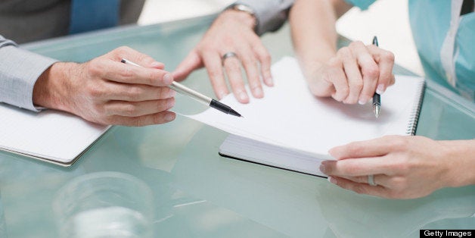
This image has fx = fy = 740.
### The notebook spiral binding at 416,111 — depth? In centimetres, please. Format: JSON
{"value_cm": 76.9}

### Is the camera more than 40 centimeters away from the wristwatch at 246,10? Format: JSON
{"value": true}

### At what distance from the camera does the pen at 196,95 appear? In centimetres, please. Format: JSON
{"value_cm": 71.5}

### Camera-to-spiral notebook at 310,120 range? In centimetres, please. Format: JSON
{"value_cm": 74.5}

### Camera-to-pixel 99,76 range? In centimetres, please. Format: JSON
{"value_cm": 72.1}

